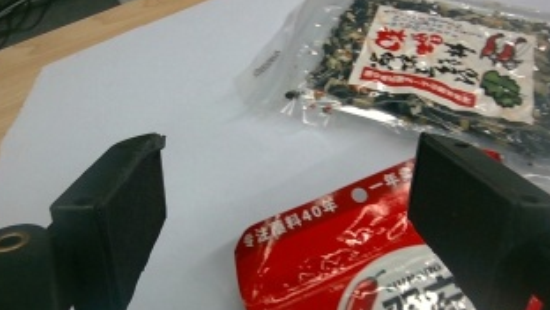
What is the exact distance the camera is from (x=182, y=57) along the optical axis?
1.050ft

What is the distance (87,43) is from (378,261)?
0.315 m

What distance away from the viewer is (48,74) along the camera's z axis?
0.313 m

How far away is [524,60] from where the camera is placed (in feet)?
0.935

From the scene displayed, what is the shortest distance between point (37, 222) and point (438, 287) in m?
0.234

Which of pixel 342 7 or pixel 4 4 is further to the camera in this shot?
pixel 4 4

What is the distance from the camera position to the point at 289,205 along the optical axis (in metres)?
0.234

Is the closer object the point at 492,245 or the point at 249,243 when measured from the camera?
the point at 492,245

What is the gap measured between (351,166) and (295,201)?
0.149ft

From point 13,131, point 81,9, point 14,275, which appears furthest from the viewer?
point 81,9

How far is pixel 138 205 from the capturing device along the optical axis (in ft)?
0.280

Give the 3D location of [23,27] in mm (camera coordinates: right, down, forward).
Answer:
(-980, -498, 1485)

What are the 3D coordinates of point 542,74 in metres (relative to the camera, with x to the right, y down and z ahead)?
(0.187, -0.056, 0.275)

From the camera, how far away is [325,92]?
272mm

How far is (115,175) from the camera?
0.269 ft

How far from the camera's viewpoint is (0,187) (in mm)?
248

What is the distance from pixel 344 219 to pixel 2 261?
163mm
